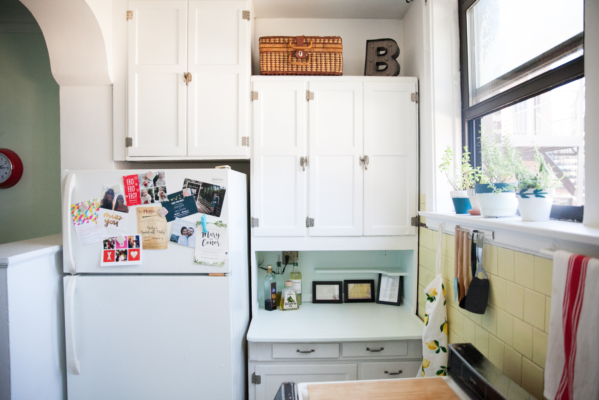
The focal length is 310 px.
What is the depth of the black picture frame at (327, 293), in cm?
227.9
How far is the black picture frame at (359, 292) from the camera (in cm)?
227.5
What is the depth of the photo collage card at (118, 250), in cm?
154.1
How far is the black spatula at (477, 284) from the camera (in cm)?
126.0
